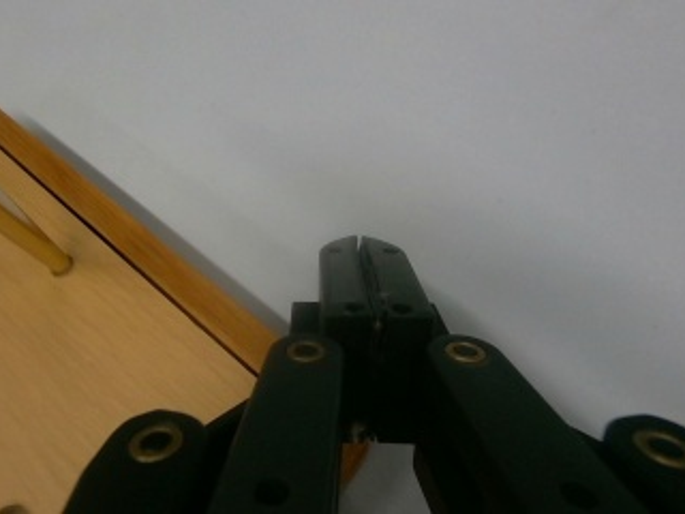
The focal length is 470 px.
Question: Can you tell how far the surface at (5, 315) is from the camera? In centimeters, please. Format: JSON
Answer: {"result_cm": 10.6}

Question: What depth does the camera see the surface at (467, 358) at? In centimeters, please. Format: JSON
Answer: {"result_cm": 7.2}

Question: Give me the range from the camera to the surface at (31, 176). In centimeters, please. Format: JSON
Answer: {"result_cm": 12.6}

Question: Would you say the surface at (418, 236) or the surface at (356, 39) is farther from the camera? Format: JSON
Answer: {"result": "surface at (356, 39)"}

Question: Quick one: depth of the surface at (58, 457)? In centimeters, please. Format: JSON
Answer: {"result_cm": 9.0}

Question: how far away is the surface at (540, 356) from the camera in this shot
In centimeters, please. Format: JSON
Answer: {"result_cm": 11.8}

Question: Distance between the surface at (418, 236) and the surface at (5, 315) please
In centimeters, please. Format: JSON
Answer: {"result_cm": 10.9}

